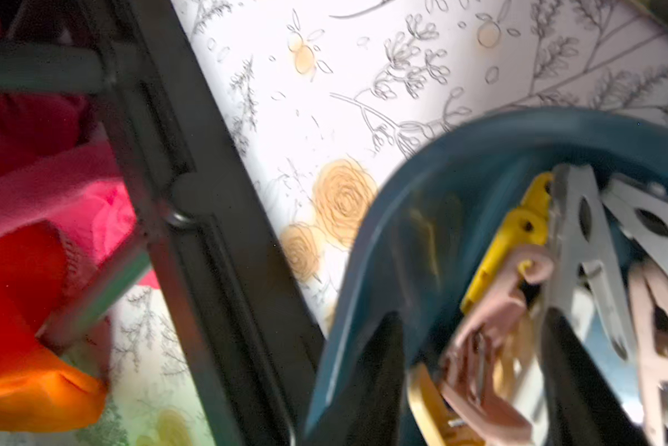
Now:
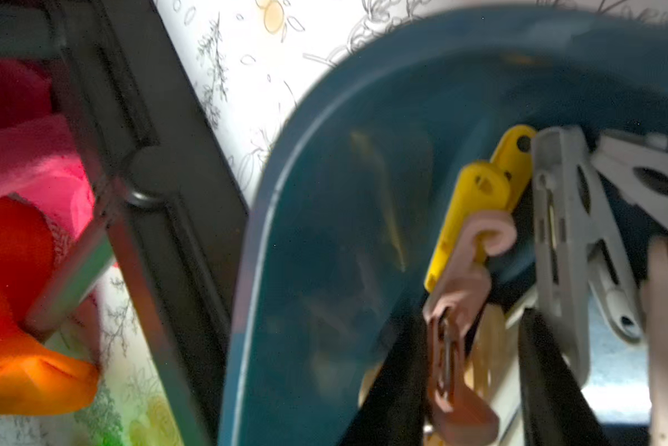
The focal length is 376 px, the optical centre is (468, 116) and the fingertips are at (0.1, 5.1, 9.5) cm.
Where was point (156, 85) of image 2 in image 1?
[192, 116]
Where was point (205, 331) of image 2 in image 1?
[236, 341]
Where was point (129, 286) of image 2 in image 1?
[169, 299]
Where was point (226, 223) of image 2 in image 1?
[250, 241]
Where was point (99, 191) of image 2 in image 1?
[142, 213]
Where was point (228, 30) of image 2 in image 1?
[260, 69]
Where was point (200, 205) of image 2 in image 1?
[230, 225]
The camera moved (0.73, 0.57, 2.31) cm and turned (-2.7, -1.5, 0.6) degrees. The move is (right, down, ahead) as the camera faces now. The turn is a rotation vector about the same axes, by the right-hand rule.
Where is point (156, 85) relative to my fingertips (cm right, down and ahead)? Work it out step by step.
In image 1: (192, 116)
Lens distortion: small
With the camera's turn undone = (192, 116) rotated by (2.7, 1.5, -0.6) degrees = (207, 101)
Parallax in x = 207 - 156 = 51 px
Pixels from centre = 207 - 468 = -261 px
Depth = (focal length * move right - pixels from centre * move ahead) / parallax = (376 * 0.73 - (-261) * 2.31) / 51 = (274.48 - (-602.91)) / 51 = 877.39 / 51 = 17.2 cm
Right of the camera = (x - centre x) * depth / focal length = (156 - 468) * 17.2 / 376 = -14.3 cm
Down from the camera = (y - centre y) * depth / focal length = (85 - 116) * 17.2 / 376 = -1.4 cm
From the fingertips = (right, down, depth) - fingertips = (-14.3, -1.4, 17.2) - (0.1, 5.1, 9.5) = (-14.4, -6.5, 7.7) cm
If I closed now, would that point be between the fingertips? no
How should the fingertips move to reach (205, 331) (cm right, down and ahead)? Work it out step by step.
In image 1: (236, 341)
Lens distortion: small
With the camera's turn undone = (236, 341) rotated by (2.7, 1.5, -0.6) degrees = (257, 317)
Parallax in x = 257 - 205 = 52 px
Pixels from centre = 257 - 468 = -211 px
Depth = (focal length * move right - pixels from centre * move ahead) / parallax = (376 * 0.73 - (-211) * 2.31) / 52 = (274.48 - (-487.41)) / 52 = 761.89 / 52 = 14.7 cm
Right of the camera ~ -10.4 cm
Down from the camera ~ 7.9 cm
From the fingertips = (right, down, depth) - fingertips = (-10.4, 7.9, 14.7) - (0.1, 5.1, 9.5) = (-10.5, 2.8, 5.2) cm
If I closed now, would that point be between the fingertips? no
